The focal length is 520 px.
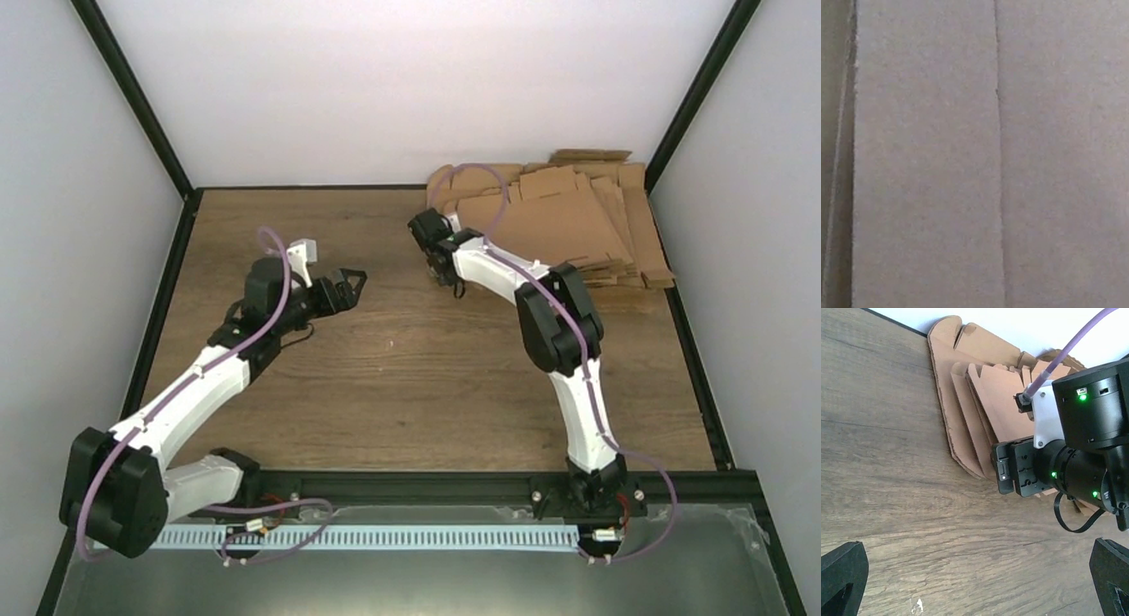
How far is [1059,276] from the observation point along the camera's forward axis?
4.18 inches

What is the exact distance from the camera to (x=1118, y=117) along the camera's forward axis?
125 mm

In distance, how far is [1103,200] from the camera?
117 mm

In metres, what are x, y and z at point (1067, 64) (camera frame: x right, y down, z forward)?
(0.022, -0.020, 0.122)

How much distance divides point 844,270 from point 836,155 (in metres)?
0.023

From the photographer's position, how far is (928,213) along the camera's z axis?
0.305 ft

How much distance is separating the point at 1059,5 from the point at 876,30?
0.048 metres

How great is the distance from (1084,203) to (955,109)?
3.6 cm

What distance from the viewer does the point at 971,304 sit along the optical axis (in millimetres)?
92

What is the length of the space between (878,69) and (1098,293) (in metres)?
0.065

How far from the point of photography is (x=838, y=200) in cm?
10.3

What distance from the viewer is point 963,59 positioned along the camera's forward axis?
0.106 metres

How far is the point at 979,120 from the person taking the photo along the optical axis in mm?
104

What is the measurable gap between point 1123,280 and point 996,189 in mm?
38

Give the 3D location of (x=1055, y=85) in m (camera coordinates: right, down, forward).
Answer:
(0.018, -0.015, 0.119)

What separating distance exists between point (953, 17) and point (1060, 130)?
33mm

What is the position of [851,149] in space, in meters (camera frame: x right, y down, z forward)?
(-0.024, -0.001, 0.106)

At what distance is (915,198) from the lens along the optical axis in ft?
0.304
